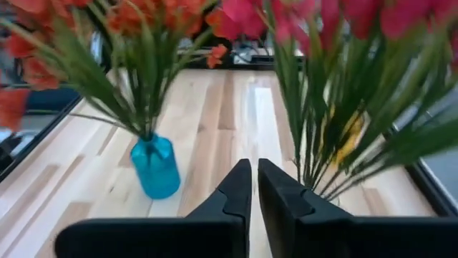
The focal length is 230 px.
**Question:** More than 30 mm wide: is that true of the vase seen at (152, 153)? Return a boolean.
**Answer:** True

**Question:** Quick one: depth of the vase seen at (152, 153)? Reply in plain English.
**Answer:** The distance from the camera to the vase seen at (152, 153) is 333 mm.

